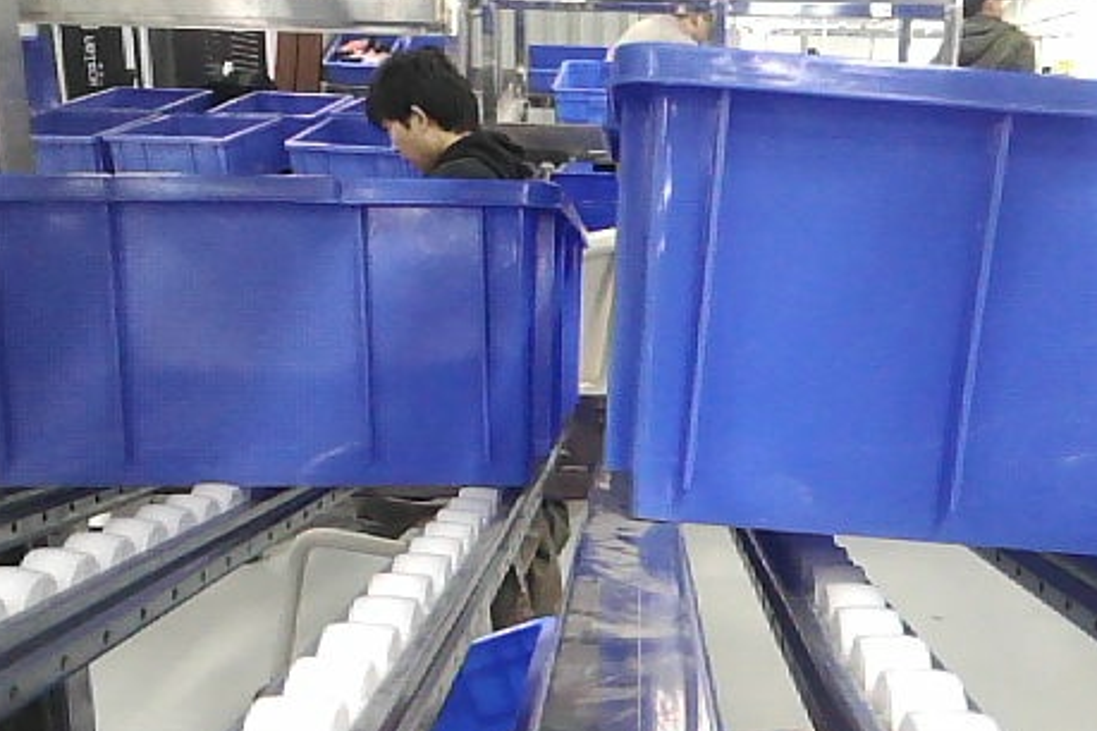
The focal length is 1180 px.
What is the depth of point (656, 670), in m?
0.330
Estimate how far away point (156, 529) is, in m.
0.599
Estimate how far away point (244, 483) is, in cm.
69.4
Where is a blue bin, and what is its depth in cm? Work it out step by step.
Location: (1067, 316)
Endpoints: (999, 546), (1036, 77)
Apparent size = √((1036 − 999)² + (546 − 77)²) = 470 px
True size ≈ 17.7 cm
Distance = focal length × true size / apparent size = 1180 × 17.7 / 470 = 44.4 cm
